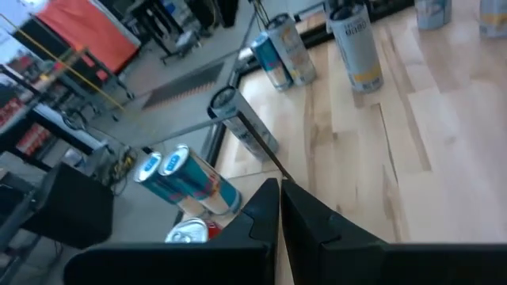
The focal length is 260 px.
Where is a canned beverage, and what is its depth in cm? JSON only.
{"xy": [282, 32], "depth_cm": 51.5}
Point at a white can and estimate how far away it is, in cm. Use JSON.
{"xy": [349, 20], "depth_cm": 38.8}
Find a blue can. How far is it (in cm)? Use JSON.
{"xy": [185, 170], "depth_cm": 33.0}
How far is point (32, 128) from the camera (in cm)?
292.0
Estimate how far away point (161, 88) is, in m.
3.706
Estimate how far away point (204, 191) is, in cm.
35.6
